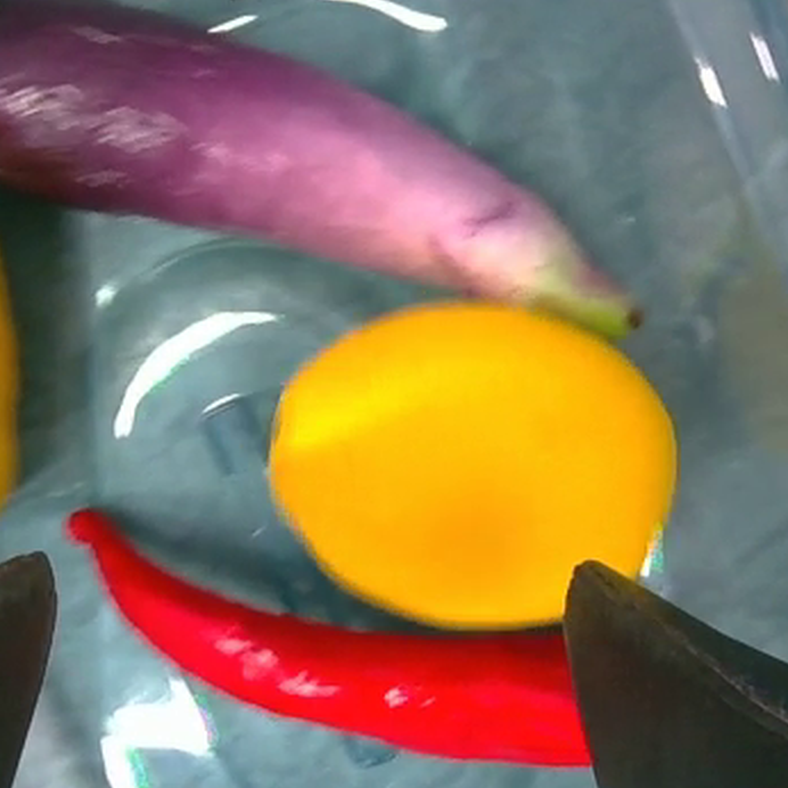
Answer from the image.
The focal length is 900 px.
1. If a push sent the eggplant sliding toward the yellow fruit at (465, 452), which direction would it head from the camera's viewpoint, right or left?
right
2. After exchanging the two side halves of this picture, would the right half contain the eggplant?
yes
